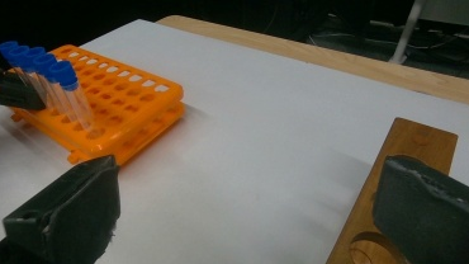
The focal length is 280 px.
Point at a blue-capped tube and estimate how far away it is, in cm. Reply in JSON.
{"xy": [62, 69], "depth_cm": 20.6}
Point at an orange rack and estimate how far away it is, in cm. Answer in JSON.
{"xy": [136, 105], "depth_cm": 28.9}
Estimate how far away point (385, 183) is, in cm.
8.0
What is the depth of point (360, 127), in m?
0.30
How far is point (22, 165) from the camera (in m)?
0.31
